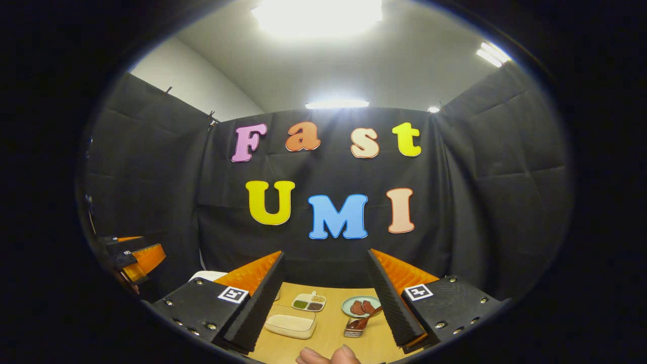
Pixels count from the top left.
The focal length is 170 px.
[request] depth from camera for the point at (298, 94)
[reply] approx. 2.449 m
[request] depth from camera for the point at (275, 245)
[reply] approx. 0.922 m
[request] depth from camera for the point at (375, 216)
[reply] approx. 0.909 m
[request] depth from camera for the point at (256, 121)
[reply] approx. 1.081 m
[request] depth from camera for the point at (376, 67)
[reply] approx. 1.647 m
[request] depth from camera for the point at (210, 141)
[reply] approx. 1.056 m
